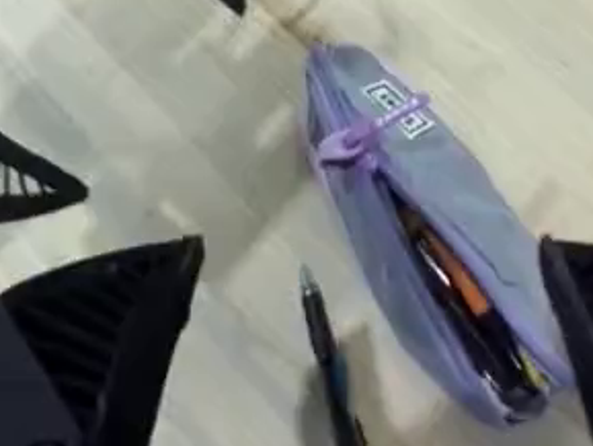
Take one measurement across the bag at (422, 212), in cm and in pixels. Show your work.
Actual size ~ 21.9 cm
Edge pixels: (327, 45), (538, 414)
Apparent size = sqrt((538 - 327)**2 + (414 - 45)**2) = 425 px
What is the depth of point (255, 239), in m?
0.45
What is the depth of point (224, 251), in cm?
44.8
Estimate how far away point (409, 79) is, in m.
0.46
